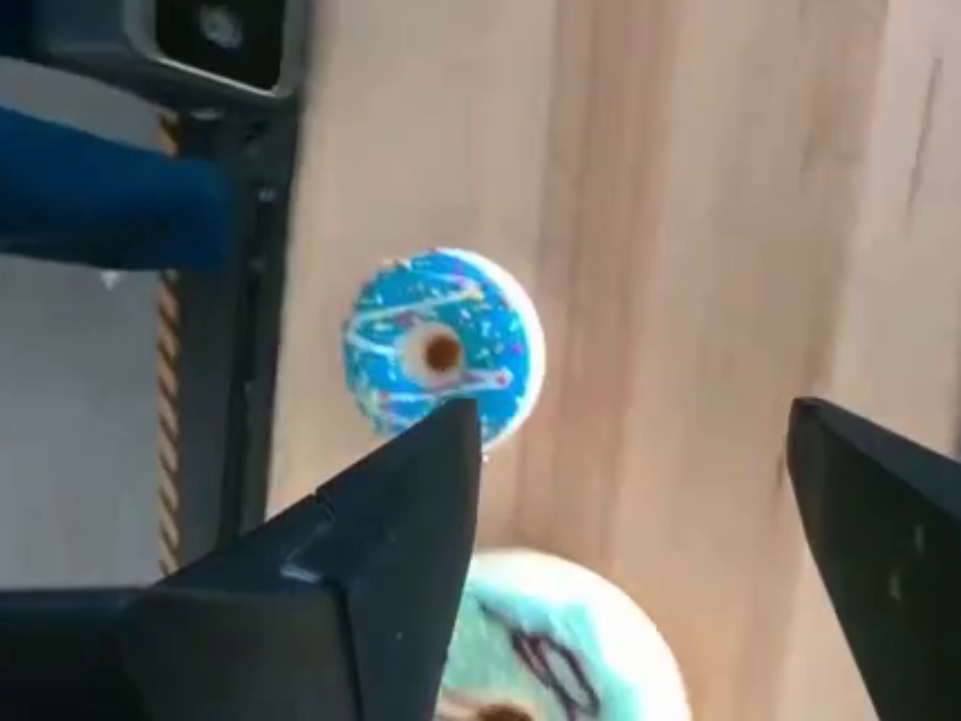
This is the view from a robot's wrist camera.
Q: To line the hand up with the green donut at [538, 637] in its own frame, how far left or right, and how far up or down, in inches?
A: left 0.8 in and down 2.5 in
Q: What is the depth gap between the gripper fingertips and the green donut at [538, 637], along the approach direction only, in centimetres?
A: about 2.6 cm
